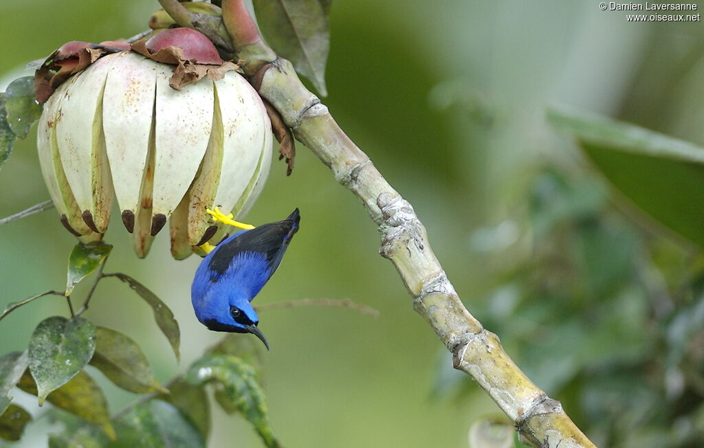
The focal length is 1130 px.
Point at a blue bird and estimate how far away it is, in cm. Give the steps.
Pixel: (238, 273)
Edge pixels: (207, 327), (296, 209)
Span in pixels = sqrt((296 - 207)^2 + (327 - 209)^2) = 148 px
Physical span ≈ 8.4 cm
Distance = focal length * physical span / span in pixels = 1130 * 8.4 / 148 = 64.1 cm
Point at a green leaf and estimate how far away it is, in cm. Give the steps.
Pixel: (78, 399)
Edge pixels: (23, 375), (109, 413)
Span in pixels = sqrt((109 - 23)^2 + (413 - 375)^2) = 94 px
Physical span ≈ 5.6 cm
Distance = focal length * physical span / span in pixels = 1130 * 5.6 / 94 = 67.3 cm
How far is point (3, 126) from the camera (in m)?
0.62
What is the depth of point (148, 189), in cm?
58.7
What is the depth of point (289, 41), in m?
0.66
